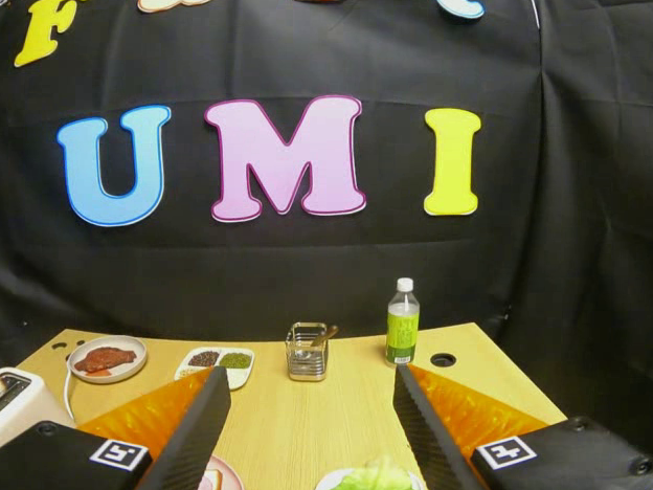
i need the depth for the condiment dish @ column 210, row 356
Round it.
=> 71 cm.
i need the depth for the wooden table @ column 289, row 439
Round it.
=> 47 cm.
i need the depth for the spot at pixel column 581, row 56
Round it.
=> 66 cm.
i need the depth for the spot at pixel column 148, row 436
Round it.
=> 8 cm.
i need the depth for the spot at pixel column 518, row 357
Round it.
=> 98 cm.
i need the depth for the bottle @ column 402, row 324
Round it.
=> 63 cm.
